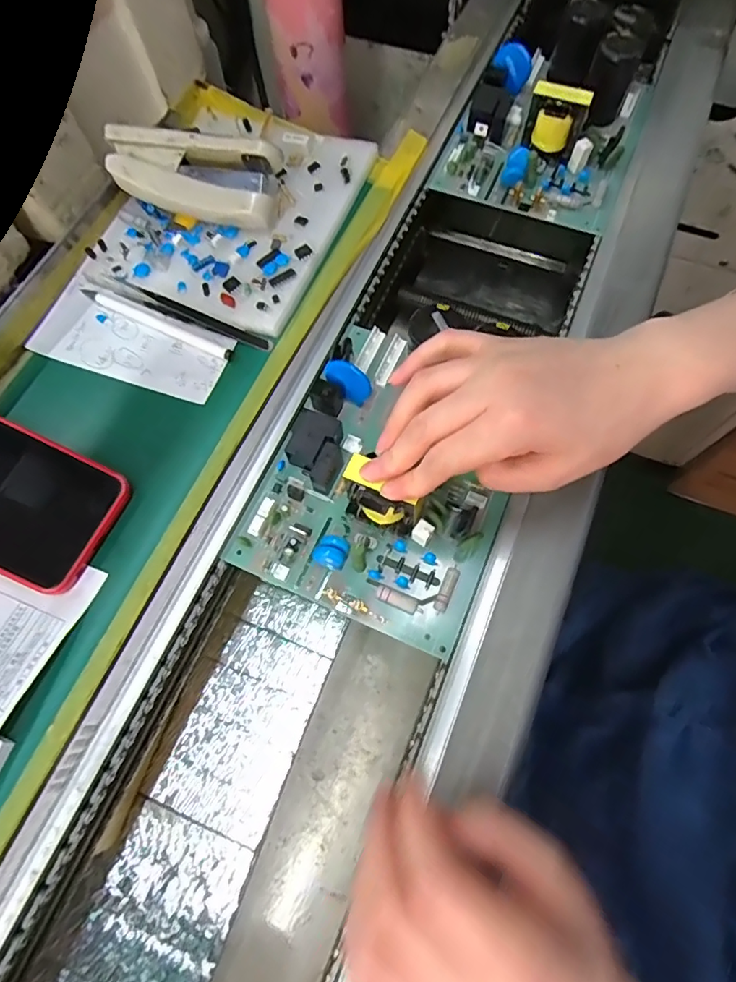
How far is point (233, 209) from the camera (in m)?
0.373
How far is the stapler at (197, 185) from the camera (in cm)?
36.1
